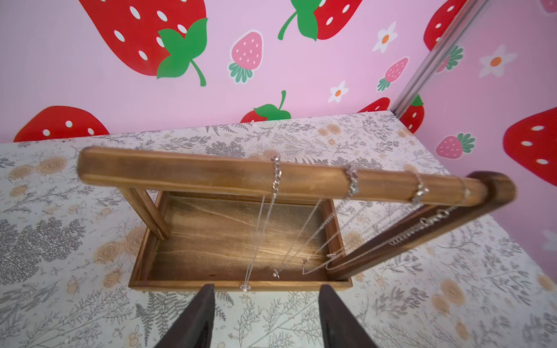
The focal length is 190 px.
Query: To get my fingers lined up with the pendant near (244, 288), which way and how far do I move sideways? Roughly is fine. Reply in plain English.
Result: The horizontal offset in the image from the tool tip to the pendant near (244, 288) is 4 cm to the left.
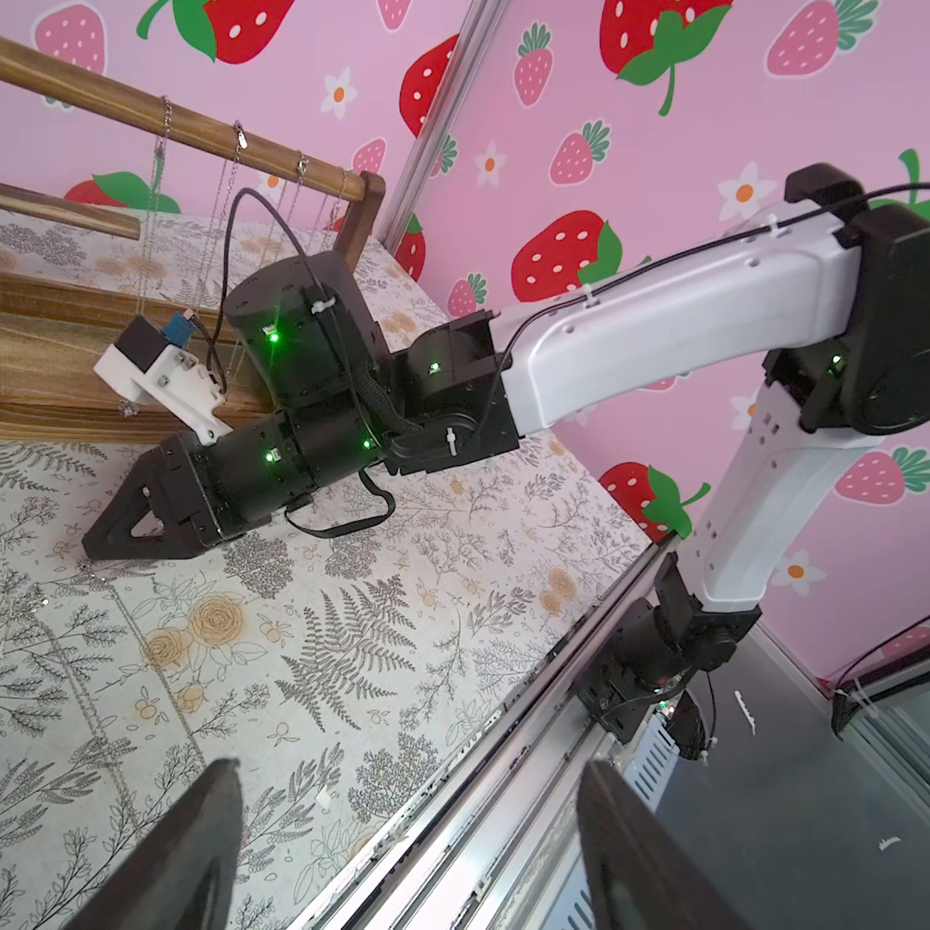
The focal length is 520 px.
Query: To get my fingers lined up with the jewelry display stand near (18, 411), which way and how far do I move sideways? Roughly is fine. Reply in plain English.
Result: The horizontal offset in the image from the tool tip to the jewelry display stand near (18, 411) is 30 cm to the left.
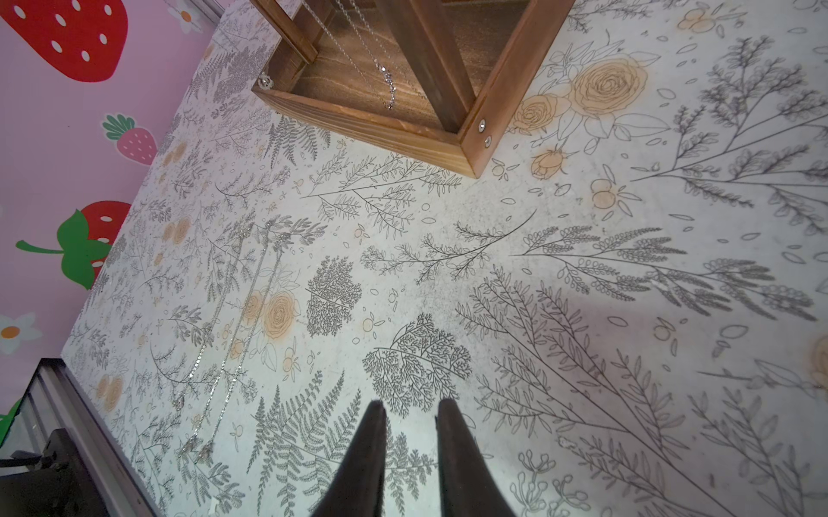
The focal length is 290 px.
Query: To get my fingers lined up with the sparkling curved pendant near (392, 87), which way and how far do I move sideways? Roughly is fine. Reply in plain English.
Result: The horizontal offset in the image from the tool tip to the sparkling curved pendant near (392, 87) is 2 cm to the left.
